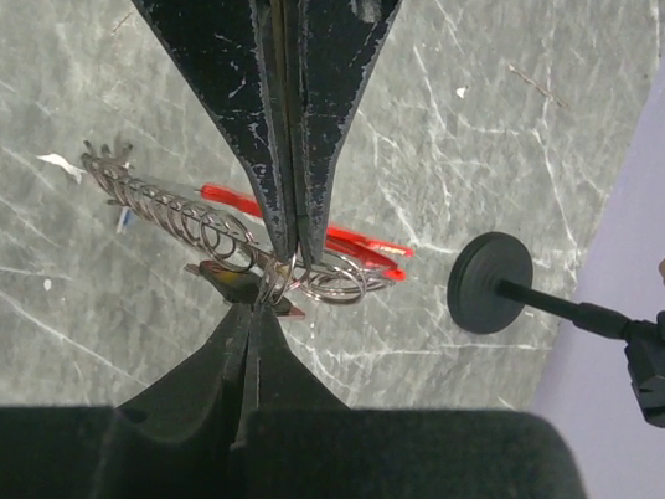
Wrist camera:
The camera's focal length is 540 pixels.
Prompt: Quick one: point x=385, y=376 or point x=256, y=168, which is farther out from the camera?
Response: point x=385, y=376

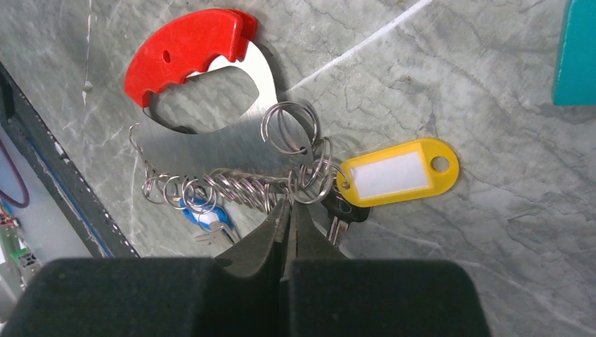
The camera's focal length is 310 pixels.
Prompt: Quick one: point x=354, y=273 or point x=483, y=298, which is farther out from the camera?
Response: point x=483, y=298

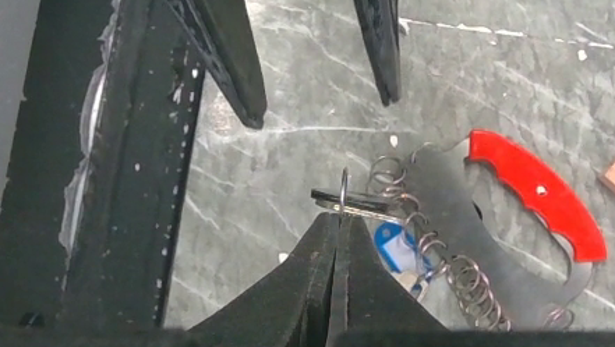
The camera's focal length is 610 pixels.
Prompt: Quick one: point x=614, y=67 or point x=388, y=95, which is farther out from the camera?
Response: point x=614, y=67

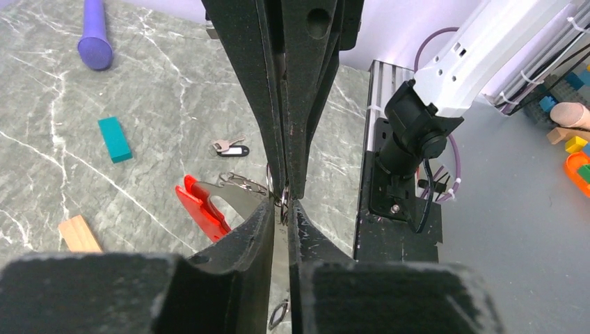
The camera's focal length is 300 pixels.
Prompt: Quick one: point x=472, y=24 or point x=566, y=22, which is farther out from the camera?
Response: point x=566, y=22

